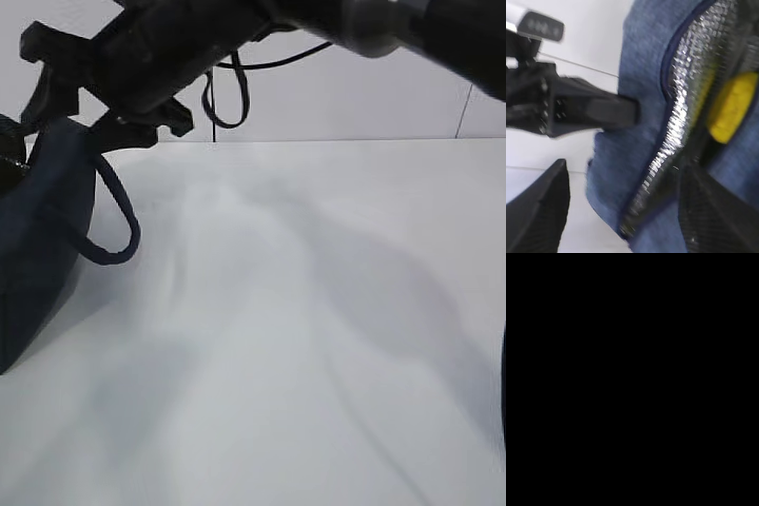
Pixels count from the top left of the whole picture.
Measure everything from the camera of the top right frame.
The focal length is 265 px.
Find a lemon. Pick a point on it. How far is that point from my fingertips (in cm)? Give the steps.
Where the fingertips would meet: pixel (621, 176), depth ≈ 12.1 cm
Lemon: pixel (732, 105), depth ≈ 20.5 cm
Forward = object depth − fingertip depth = 20.5 − 12.1 = 8.4 cm
Right of the fingertips ≈ 8.4 cm
Down from the fingertips ≈ -3.6 cm
Straight-line distance = √(forward² + right² + down²) = √(8.4² + 8.4² + (-3.6)²) = 12.4 cm
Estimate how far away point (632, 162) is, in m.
0.210
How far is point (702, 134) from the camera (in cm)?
21.5
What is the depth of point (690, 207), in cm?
10.0
